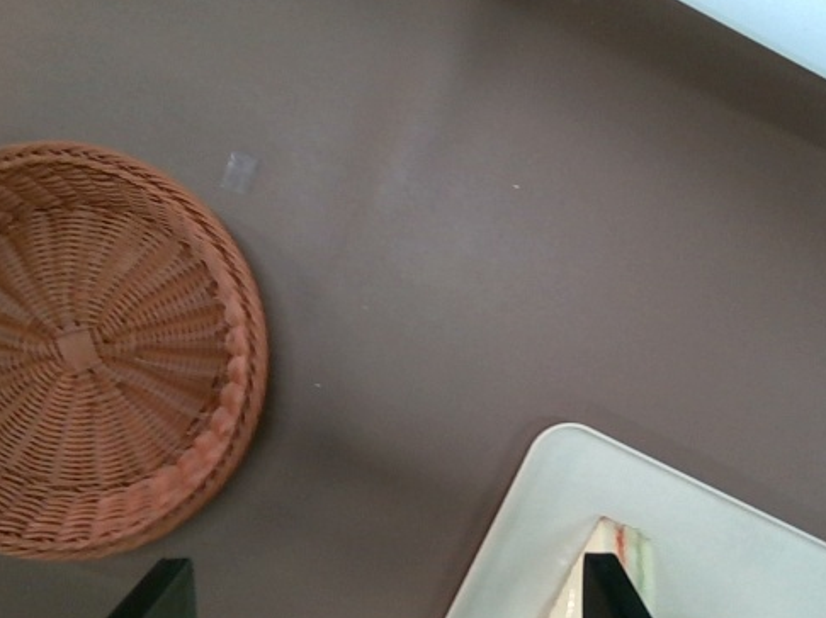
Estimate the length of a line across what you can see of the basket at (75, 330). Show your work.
True size ≈ 29.0 cm
Edge pixels: (75, 145), (75, 557)
Size in pixels = 557 - 145 = 412 px
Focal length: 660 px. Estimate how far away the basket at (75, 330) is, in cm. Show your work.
Depth = focal length · true size / size in pixels = 660 · 29.0 / 412 = 46.5 cm
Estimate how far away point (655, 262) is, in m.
0.537
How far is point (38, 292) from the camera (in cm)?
50.0
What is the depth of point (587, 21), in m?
0.530
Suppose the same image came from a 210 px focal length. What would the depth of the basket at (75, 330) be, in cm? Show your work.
Depth = focal length · true size / size in pixels = 210 · 29.0 / 412 = 14.8 cm
